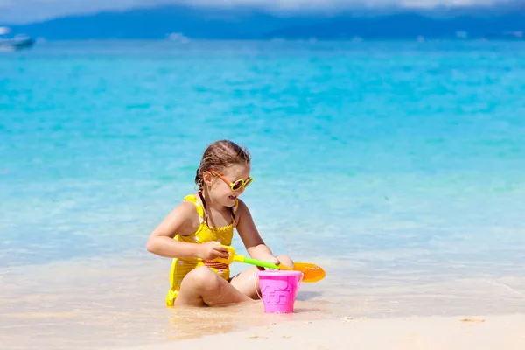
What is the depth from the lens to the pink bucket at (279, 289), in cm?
627.2
